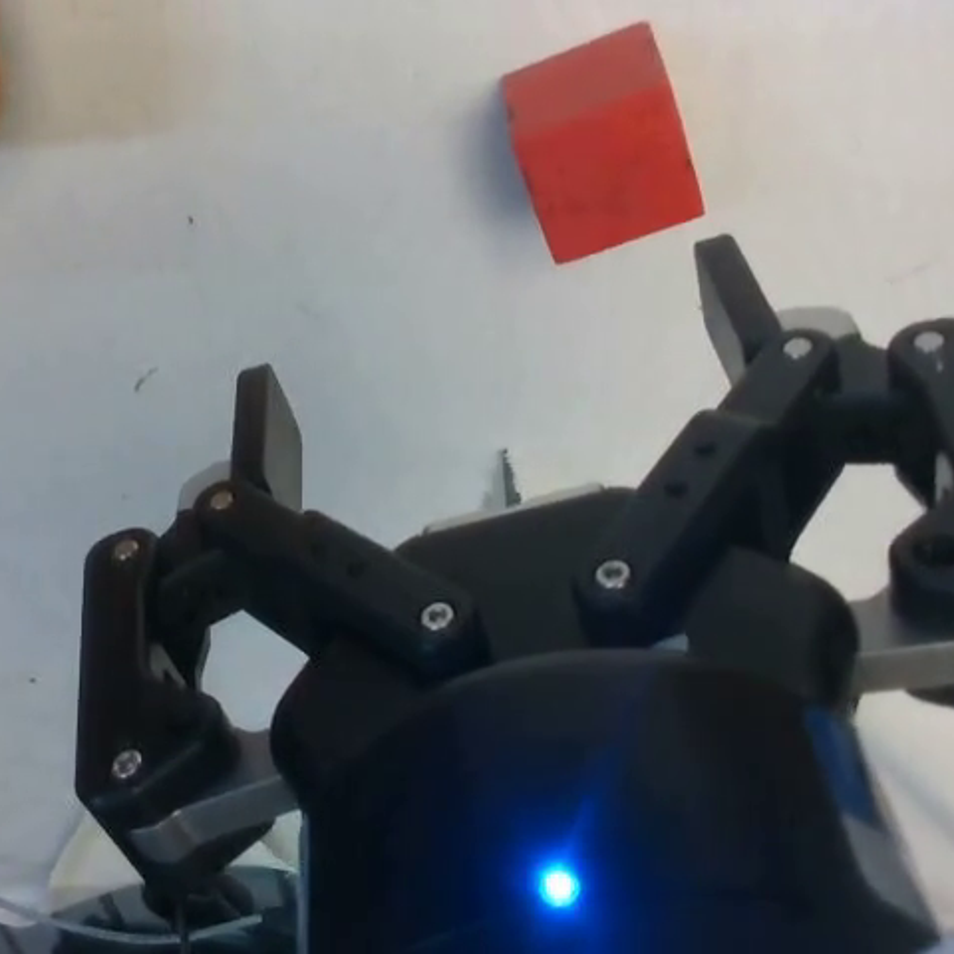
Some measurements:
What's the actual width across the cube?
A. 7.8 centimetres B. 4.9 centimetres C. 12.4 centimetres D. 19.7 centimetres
B
